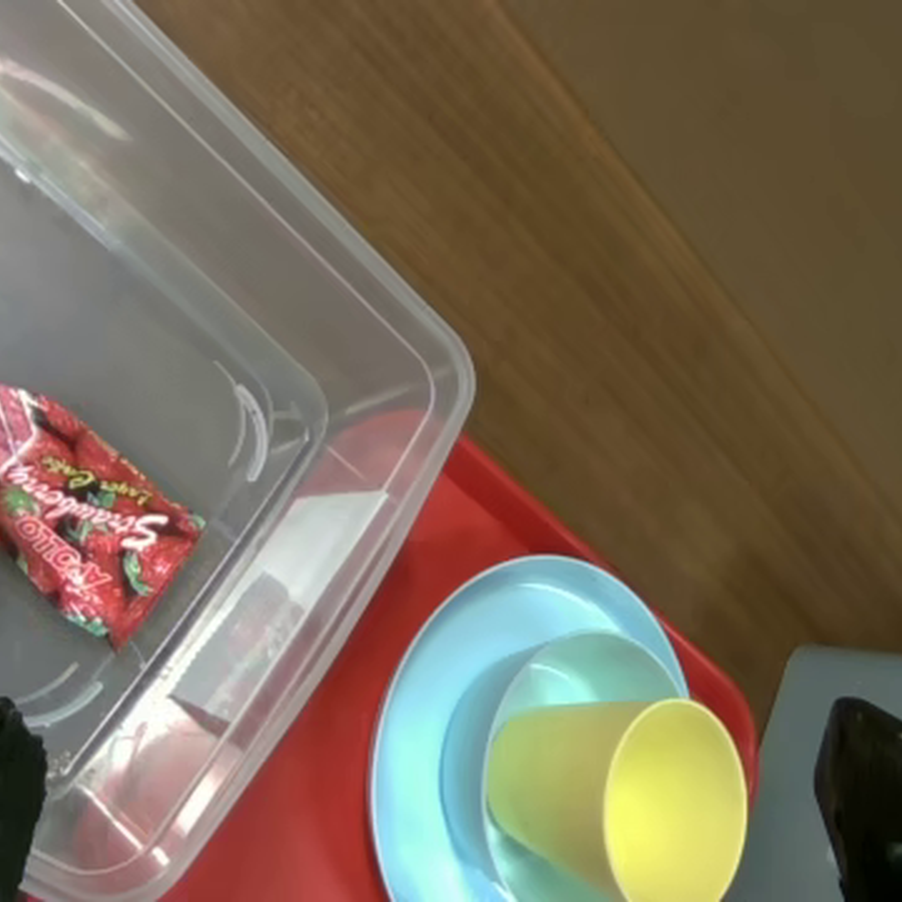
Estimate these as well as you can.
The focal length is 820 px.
fingers to the plate at pixel (537, 600) how far -> about 29.4 cm
If we only count the gripper's forward direction, how far is the yellow cup from the fingertips? -> about 12.9 cm
Suppose you drive the end effector forward by 30 cm. Would you still come up short of the red wrapper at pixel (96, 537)? -> no
sideways and vertical correction to aim the gripper at the yellow cup? -> right by 6.4 cm, down by 14.8 cm
Sideways adjustment for the red wrapper? -> left by 11.2 cm
